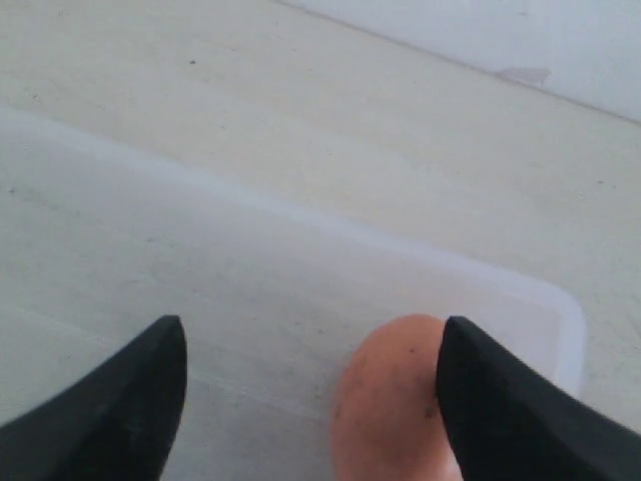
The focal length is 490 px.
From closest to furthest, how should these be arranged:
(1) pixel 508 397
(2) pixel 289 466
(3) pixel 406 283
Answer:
(1) pixel 508 397 → (2) pixel 289 466 → (3) pixel 406 283

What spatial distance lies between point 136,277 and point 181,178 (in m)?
0.043

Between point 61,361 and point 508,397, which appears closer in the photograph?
point 508,397

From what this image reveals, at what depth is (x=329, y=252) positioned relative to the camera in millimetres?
191

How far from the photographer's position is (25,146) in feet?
0.660

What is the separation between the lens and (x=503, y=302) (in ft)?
0.613

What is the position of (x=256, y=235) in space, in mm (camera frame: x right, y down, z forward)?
(-24, 6, 191)

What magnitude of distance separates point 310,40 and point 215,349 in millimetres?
148

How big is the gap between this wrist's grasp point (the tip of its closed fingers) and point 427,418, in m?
0.032

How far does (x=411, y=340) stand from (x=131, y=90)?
16.2 cm

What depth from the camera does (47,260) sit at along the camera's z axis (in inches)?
7.17

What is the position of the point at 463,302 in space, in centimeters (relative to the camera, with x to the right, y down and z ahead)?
(5.4, 3.0, 18.6)

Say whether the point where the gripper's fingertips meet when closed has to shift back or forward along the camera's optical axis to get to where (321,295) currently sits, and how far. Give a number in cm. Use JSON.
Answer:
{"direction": "forward", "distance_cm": 6.3}

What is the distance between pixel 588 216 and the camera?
204 millimetres

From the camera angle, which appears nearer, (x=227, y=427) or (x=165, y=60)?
(x=227, y=427)

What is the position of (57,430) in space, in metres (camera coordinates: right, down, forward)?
(-0.037, 0.030, 0.071)

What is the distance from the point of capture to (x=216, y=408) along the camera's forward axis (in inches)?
6.47

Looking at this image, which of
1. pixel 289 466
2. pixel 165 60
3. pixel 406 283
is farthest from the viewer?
pixel 165 60

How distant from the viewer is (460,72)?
232 mm

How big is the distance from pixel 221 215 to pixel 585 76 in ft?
0.566

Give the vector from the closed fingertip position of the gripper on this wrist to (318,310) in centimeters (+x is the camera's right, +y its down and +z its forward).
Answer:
(0.0, 0.0, 6.0)

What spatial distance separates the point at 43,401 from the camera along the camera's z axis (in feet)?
0.532

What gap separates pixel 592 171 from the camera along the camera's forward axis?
0.697ft

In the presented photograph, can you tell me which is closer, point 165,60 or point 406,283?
point 406,283

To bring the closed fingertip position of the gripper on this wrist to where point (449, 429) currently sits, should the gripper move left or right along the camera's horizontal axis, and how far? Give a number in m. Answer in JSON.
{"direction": "right", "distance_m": 0.030}

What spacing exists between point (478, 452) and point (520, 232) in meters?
0.121
